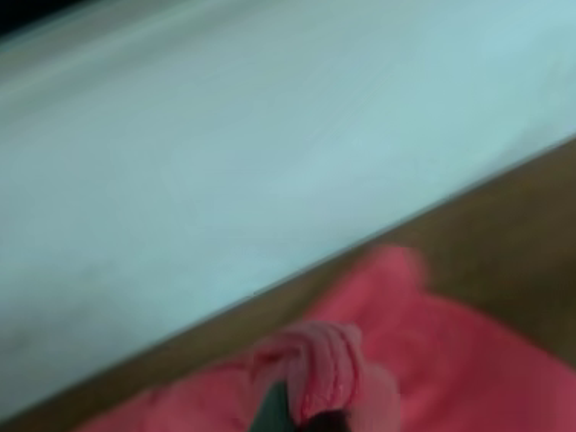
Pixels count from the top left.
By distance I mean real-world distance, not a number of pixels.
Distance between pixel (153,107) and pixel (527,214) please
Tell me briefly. Close to 47.7 centimetres.
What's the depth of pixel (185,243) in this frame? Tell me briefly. Roughly 53.3 centimetres from the viewpoint.
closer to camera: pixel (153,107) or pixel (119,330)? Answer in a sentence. That's pixel (153,107).
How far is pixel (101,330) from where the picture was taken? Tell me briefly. About 58.2 centimetres from the camera.
